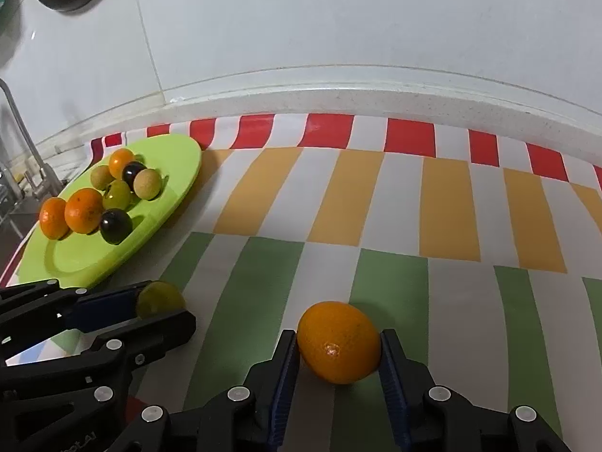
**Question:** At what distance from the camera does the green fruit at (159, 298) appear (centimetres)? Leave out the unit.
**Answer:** 12.6

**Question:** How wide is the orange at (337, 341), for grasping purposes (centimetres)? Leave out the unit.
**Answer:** 2.9

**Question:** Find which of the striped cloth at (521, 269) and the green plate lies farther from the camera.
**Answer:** green plate

